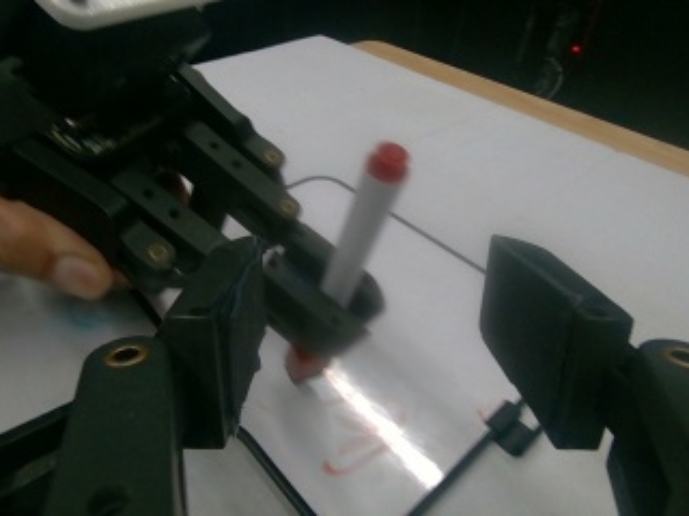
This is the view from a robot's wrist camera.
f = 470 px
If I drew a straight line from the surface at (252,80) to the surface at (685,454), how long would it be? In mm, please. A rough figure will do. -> 497 mm
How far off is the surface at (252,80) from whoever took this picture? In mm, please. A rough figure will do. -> 484 mm
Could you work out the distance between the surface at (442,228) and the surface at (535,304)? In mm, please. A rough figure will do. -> 223 mm
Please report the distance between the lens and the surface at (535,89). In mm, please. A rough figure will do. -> 1859 mm
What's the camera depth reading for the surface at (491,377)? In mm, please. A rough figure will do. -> 215 mm
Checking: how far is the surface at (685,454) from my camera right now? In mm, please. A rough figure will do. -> 52 mm
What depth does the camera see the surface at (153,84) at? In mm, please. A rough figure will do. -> 157 mm
